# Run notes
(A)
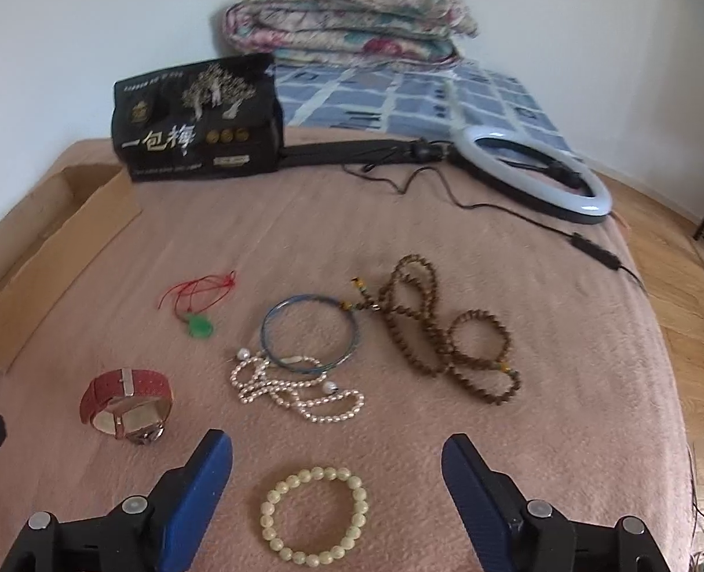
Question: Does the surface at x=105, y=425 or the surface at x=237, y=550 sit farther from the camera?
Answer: The surface at x=105, y=425

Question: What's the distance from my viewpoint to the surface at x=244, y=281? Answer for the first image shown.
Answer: Approx. 29 cm

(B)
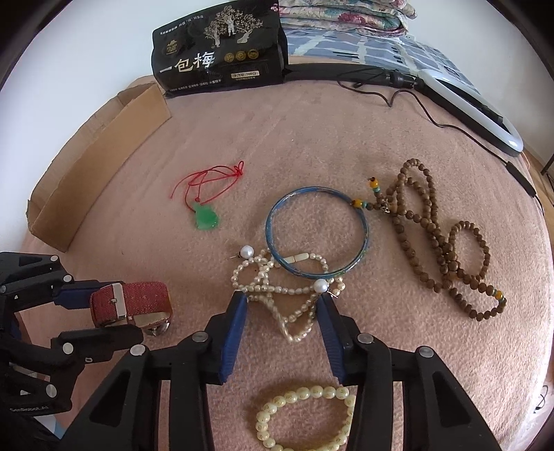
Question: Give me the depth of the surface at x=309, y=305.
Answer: Approx. 12 cm

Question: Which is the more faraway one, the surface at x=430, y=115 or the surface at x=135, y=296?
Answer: The surface at x=430, y=115

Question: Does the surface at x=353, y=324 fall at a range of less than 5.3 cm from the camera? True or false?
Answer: False

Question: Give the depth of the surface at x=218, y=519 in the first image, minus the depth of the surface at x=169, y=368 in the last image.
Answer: 10 cm

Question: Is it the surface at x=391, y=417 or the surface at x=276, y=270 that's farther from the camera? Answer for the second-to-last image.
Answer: The surface at x=276, y=270

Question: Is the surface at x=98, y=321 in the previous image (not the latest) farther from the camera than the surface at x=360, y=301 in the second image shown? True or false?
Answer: True

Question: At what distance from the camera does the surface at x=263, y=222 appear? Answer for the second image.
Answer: Approx. 15 cm

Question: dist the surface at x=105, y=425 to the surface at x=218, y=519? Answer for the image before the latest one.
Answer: Approx. 10 cm

